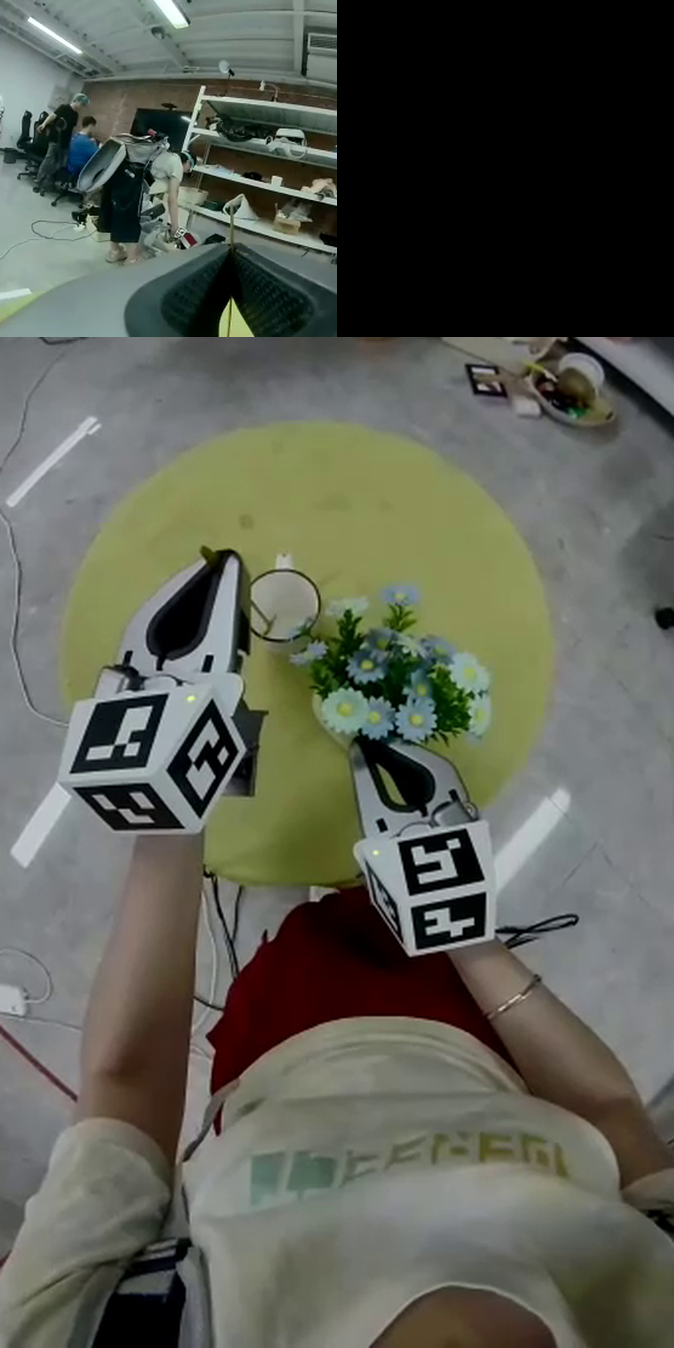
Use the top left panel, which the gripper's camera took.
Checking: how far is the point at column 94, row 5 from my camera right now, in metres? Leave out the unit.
2.648
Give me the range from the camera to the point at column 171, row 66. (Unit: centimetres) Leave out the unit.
385.9
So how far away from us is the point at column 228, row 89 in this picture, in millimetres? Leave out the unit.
2970
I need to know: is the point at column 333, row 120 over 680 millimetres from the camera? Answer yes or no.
Yes.
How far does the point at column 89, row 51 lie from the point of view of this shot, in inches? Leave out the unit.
165.0
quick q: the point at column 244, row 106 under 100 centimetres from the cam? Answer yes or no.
No.
